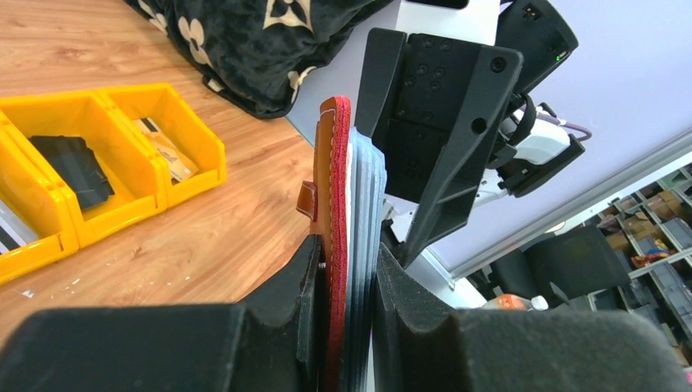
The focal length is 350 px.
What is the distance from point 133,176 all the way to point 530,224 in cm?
82.1

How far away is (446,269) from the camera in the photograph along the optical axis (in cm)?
97.6

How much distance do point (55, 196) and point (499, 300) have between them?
0.791m

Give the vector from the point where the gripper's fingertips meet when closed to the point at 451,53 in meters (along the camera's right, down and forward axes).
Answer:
(0.056, -0.100, 0.047)

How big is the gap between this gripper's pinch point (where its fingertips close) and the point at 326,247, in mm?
59

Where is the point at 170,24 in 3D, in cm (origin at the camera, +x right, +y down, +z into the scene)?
(-38.2, -37.0, 73.4)

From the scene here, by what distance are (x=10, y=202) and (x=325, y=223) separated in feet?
1.576

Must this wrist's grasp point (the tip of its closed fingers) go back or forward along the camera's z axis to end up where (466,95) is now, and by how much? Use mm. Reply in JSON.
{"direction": "forward", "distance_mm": 34}

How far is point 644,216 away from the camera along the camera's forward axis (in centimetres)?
509.3

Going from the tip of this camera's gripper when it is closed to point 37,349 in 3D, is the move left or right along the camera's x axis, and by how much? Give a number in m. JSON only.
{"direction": "left", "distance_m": 0.028}

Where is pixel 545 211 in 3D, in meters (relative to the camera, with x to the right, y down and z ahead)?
(0.453, 0.027, 0.821)

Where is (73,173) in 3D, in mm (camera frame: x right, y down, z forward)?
(-356, -33, 445)

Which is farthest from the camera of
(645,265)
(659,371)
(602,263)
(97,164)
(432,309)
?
(645,265)

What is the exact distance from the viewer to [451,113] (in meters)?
0.206

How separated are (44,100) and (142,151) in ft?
0.382

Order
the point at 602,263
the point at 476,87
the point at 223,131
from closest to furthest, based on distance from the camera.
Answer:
1. the point at 476,87
2. the point at 223,131
3. the point at 602,263

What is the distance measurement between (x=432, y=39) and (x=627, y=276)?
263.6 cm

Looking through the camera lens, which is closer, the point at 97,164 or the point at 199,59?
the point at 97,164

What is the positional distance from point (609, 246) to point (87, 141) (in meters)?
2.873

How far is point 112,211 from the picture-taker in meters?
0.423

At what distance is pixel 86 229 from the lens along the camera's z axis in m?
0.394

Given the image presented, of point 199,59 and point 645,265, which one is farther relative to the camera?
point 645,265

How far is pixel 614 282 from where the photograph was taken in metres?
2.162

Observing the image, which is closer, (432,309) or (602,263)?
(432,309)

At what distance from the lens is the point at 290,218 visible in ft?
2.265

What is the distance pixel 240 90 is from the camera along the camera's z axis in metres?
0.745

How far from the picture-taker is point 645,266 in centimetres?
430.1
